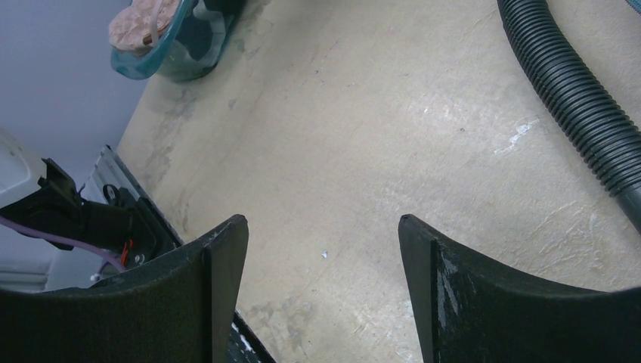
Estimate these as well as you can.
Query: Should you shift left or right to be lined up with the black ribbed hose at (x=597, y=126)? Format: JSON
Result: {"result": "right"}
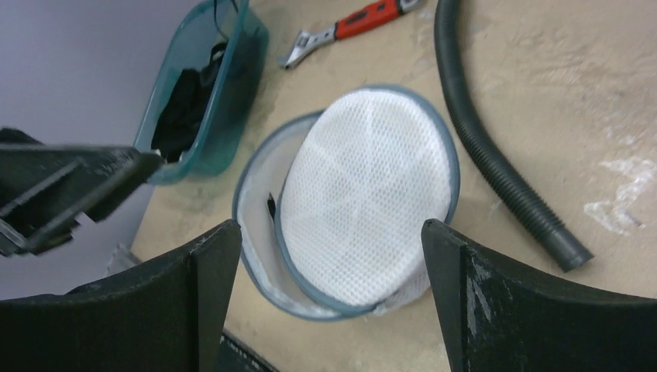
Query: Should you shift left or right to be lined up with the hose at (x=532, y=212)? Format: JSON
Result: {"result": "right"}
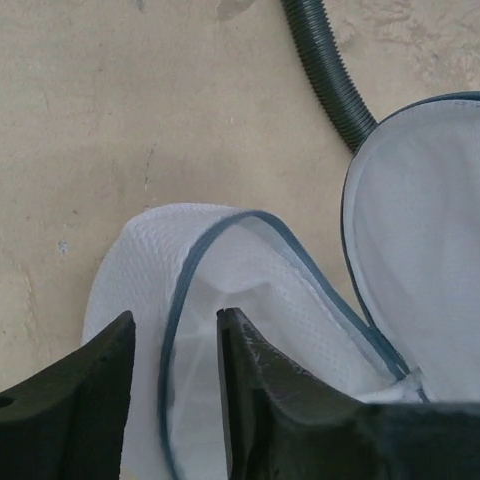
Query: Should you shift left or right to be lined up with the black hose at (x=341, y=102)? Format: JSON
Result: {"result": "right"}
